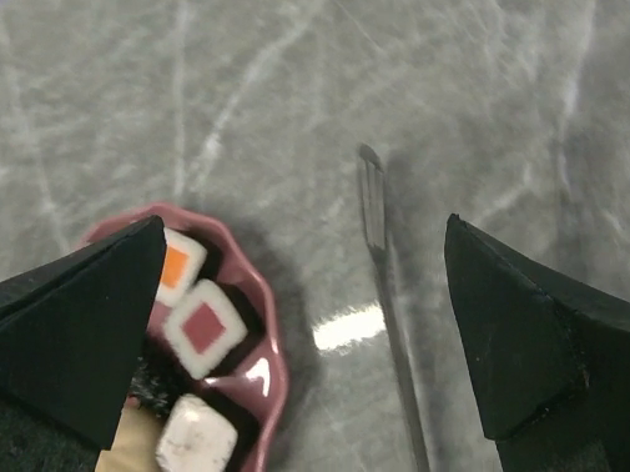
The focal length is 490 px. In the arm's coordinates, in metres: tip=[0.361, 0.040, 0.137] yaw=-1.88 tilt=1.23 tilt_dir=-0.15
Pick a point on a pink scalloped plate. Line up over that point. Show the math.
Pink scalloped plate: pixel (257, 385)
Spot straight below the gripper: (410, 273)
Error right in the picture ~ -0.085 m
Error up in the picture ~ -0.058 m
Picture right, in the arm's axes = (cos(yaw), sin(yaw)) = (cos(-1.88), sin(-1.88)) = (-0.304, -0.953)
Picture up, in the arm's axes = (-sin(yaw), cos(yaw)) = (0.953, -0.304)
Move = error right * picture right + error up * picture up = -0.085 * (-0.304, -0.953) + (-0.058) * (0.953, -0.304) = (-0.029, 0.099) m
Target = tip + move = (0.361, 0.040) + (-0.029, 0.099) = (0.332, 0.139) m
Distance to move = sqrt((-0.029)**2 + 0.099**2) = 0.103 m
Lined up to begin with (within 0.02 m)? 0.103 >= 0.02, so no
